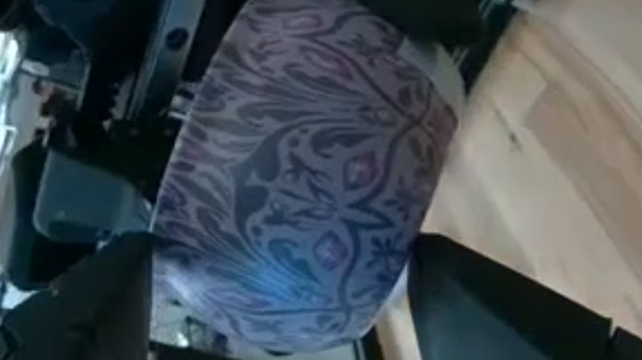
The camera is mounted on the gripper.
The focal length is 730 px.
Pick the nearer of the surface at (372,41) and the surface at (88,323).
surface at (88,323)

What is the true 3D distance from the surface at (144,130) to the surface at (191,251), in inches? Digits only.
4

How much distance separates the camera from the surface at (144,130), in inches? Digits only.
8

